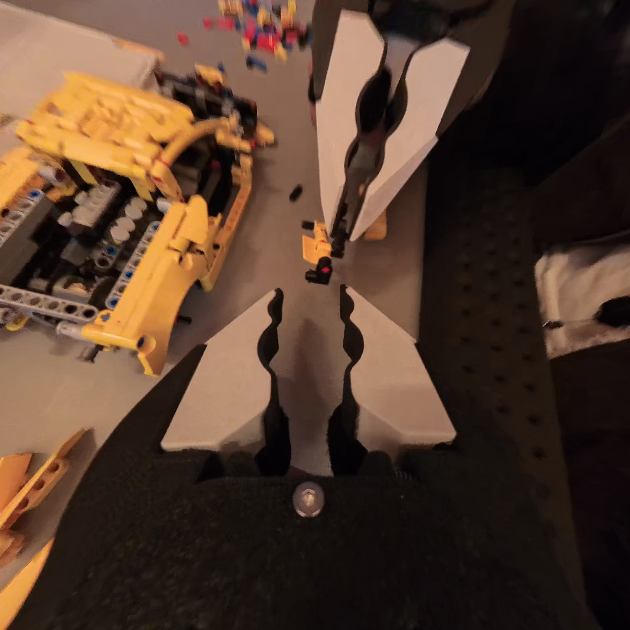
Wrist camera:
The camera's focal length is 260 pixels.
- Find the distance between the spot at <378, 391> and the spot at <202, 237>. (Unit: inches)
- It's about 5.1 inches.
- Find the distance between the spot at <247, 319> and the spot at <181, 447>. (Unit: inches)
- It's about 2.1 inches.
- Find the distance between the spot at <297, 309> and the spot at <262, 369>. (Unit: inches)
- It's about 4.5 inches.
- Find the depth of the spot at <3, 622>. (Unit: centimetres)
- Close to 10.7 centimetres.
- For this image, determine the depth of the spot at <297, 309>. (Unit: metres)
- Roughly 0.194 metres.
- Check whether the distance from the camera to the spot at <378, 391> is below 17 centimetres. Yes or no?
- Yes
